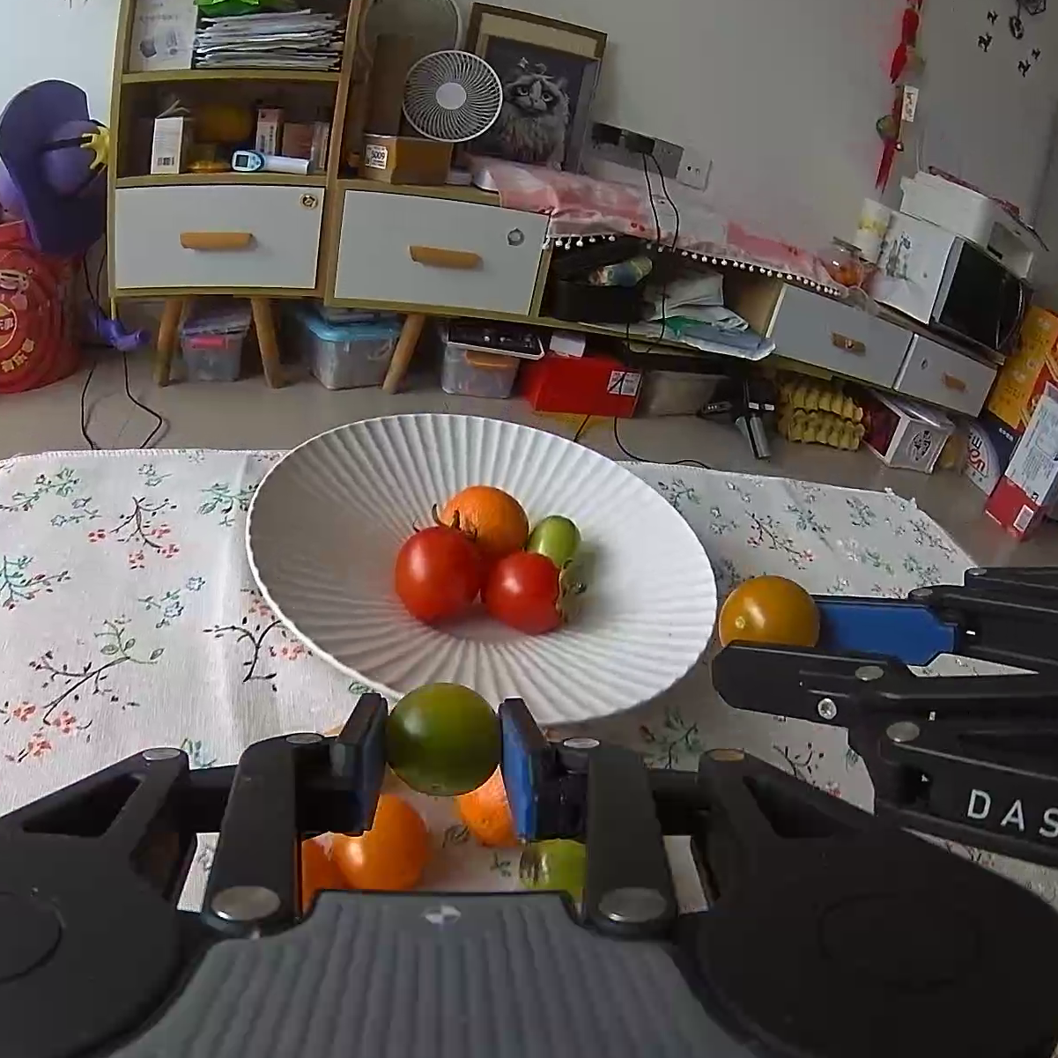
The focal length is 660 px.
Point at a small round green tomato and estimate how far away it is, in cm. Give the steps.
Location: (443, 731)
Edges: (443, 683), (443, 795)
Size in pixels = 795 - 683 = 112 px
Physical size ~ 2.5 cm
Distance from the camera = focal length * physical size / size in pixels = 660 * 2.5 / 112 = 14.7 cm
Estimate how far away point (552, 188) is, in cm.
100.3
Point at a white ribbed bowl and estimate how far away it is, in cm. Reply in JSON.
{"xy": [336, 509], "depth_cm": 30.1}
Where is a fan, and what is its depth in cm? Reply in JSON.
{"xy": [453, 95], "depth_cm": 94.4}
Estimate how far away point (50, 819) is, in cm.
7.4
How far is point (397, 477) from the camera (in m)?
0.332
